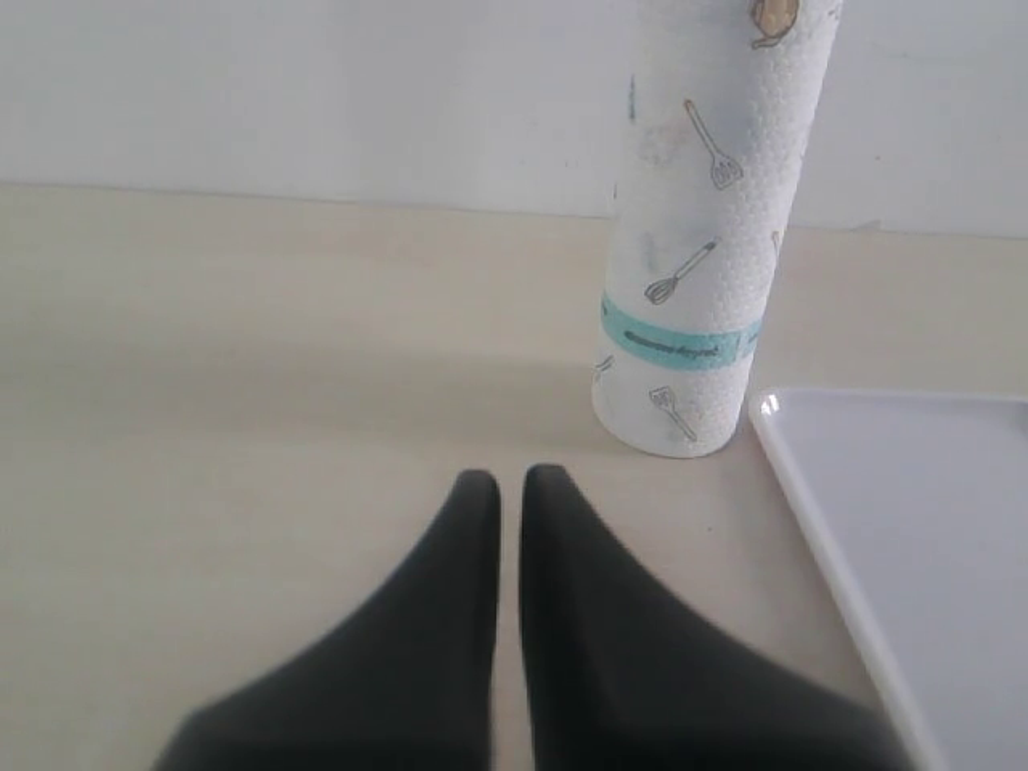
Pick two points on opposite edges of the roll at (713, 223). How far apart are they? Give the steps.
Actual size ≈ 7.6 cm
Edges: (616, 212), (784, 232)
Apparent size = √((784 - 616)² + (232 - 212)²) = 169 px
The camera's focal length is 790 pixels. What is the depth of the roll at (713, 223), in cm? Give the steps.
Distance from the camera = focal length · actual size / apparent size = 790 · 7.6 / 169 = 35.5 cm
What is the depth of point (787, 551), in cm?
37.0
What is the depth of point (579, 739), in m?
0.059
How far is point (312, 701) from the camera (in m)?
0.058
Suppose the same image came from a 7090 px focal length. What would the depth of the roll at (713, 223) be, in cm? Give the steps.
Distance from the camera = focal length · actual size / apparent size = 7090 · 7.6 / 169 = 318.8 cm
